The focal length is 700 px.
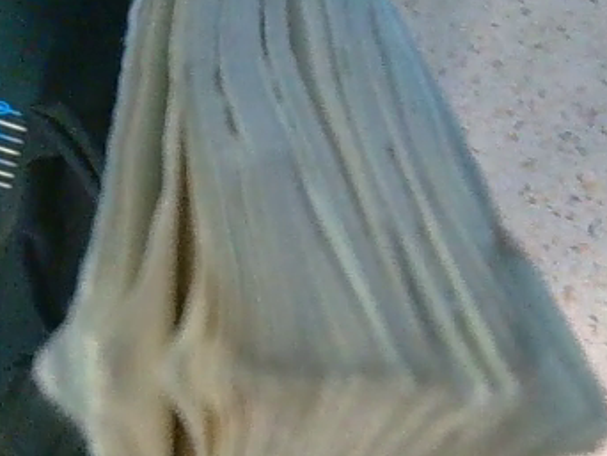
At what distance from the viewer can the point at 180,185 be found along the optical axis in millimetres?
62

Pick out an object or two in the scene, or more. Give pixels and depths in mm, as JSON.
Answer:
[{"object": "page block", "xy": [300, 238], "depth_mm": 61}]

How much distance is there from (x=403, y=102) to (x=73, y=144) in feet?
1.21

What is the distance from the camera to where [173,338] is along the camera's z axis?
0.06 metres

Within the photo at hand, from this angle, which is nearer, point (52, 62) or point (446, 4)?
point (446, 4)

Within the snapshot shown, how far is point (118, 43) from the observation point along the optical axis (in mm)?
565

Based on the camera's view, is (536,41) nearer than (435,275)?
No

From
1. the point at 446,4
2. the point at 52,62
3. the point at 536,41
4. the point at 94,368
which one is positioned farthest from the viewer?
the point at 52,62

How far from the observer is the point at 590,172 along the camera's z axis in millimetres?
256

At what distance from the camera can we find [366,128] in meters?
0.07

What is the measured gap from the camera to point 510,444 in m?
0.06

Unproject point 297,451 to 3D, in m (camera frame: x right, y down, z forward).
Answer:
(-0.001, 0.018, 0.055)

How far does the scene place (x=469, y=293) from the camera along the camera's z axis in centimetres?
6.4

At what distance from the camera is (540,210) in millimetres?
267

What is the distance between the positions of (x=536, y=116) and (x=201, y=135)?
0.782ft

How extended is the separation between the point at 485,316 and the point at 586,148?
0.22 m

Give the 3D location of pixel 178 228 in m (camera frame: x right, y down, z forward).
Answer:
(-0.011, 0.000, 0.060)

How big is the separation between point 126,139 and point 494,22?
0.27 metres
